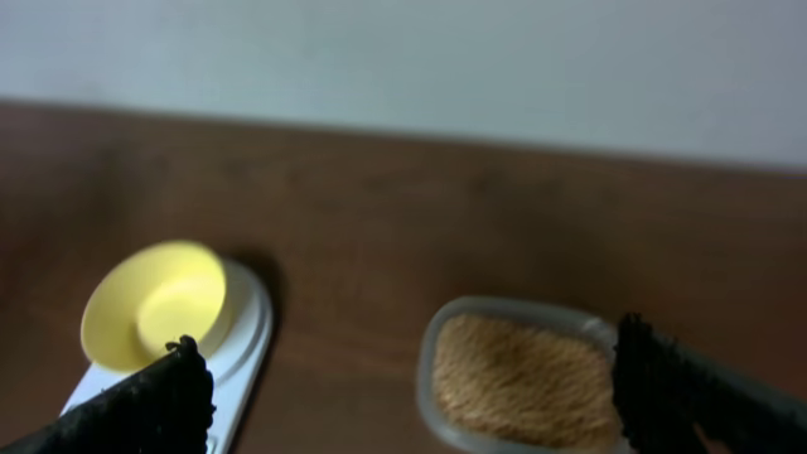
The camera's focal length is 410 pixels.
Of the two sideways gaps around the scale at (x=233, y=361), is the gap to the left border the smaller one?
yes

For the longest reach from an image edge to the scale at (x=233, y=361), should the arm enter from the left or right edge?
right

